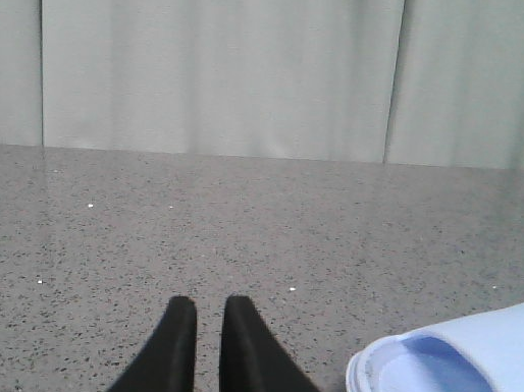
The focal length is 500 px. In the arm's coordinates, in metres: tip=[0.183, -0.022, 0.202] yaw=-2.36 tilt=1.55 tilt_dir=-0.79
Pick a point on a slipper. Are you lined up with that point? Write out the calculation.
Slipper: pixel (455, 389)
Where the gripper would land if lowered vertically: below the picture
Offset right in the picture ≈ 0.119 m
Offset up in the picture ≈ 0.083 m
Picture right, in the arm's axes = (cos(yaw), sin(yaw)) = (cos(-2.36), sin(-2.36)) = (-0.710, -0.704)
Picture up, in the arm's axes = (-sin(yaw), cos(yaw)) = (0.704, -0.710)
Move = offset right · picture right + offset up · picture up = 0.119 · (-0.710, -0.704) + 0.083 · (0.704, -0.710) = (-0.026, -0.143) m
New position = tip + move = (0.183, -0.022) + (-0.026, -0.143) = (0.157, -0.165) m
Distance to move = √((-0.026)² + (-0.143)²) = 0.145 m
Lined up (within 0.02 m)? 0.145 ≥ 0.02, so no
